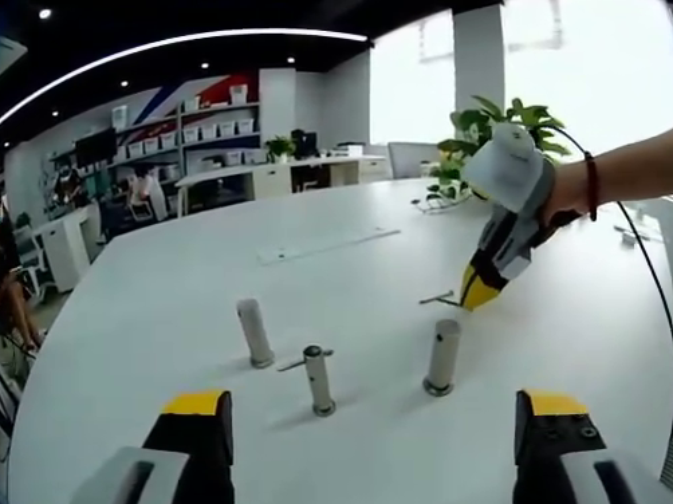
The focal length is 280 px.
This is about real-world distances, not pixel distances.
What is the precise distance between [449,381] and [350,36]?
469.9 cm

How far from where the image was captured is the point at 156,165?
13.683 feet

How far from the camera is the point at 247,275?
436 mm

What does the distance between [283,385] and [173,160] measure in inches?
208.31

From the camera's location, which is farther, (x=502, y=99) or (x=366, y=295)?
(x=502, y=99)

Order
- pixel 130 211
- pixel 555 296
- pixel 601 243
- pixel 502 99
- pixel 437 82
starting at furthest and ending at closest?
pixel 130 211 → pixel 437 82 → pixel 502 99 → pixel 601 243 → pixel 555 296

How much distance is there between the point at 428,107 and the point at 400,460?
11.928 ft

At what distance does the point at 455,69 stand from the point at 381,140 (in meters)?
1.752

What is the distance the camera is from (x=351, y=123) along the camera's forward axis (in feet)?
15.152

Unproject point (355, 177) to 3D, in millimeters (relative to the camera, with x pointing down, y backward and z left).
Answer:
(-919, -3420, -228)

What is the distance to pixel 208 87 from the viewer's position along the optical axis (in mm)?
4378

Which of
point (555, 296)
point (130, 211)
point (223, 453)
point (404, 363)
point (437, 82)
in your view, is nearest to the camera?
point (223, 453)

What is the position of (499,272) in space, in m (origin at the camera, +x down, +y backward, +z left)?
(0.019, -0.247, -0.160)

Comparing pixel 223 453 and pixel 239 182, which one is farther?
pixel 239 182

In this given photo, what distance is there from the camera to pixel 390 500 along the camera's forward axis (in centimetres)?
12.2

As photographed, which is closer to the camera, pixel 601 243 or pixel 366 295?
pixel 366 295

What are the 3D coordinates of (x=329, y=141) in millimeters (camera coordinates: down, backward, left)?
(-2216, -5405, 182)

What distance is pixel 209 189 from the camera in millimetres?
3711

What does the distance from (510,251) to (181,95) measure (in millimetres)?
5894

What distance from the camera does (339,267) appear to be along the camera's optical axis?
443 millimetres

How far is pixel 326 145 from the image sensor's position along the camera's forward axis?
5510 mm

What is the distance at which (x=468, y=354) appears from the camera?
0.786 ft

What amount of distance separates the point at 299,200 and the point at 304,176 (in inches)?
120.92
